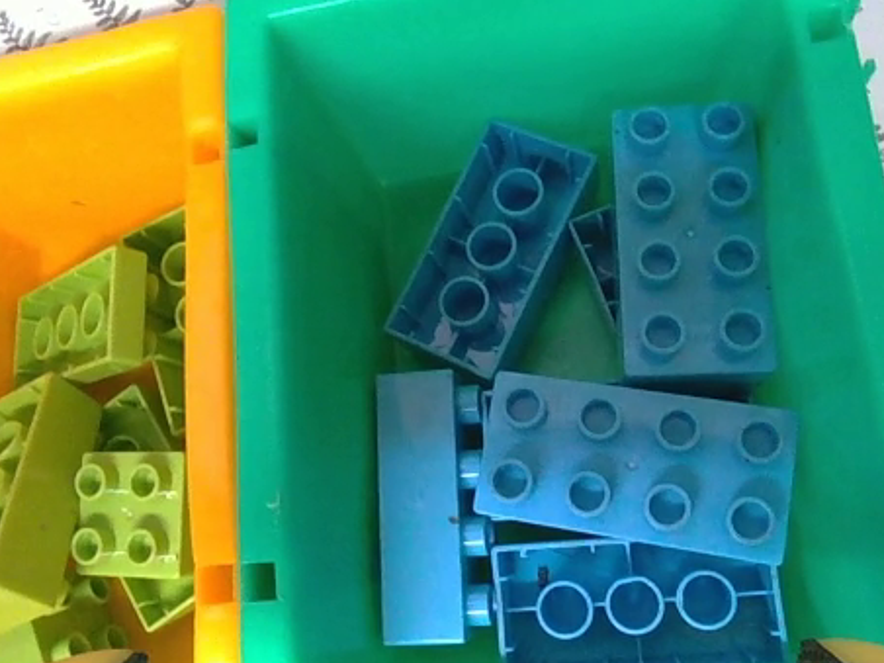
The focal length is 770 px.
If you cropped inward from the right edge of this photo, which would be cut off first, the long blue brick at column 697, row 302 or the blue lego at column 487, row 272?
the long blue brick
Using column numbers that increase to the right, is the column of the long blue brick at column 697, row 302 the bigger number compared with the blue lego at column 487, row 272?
yes
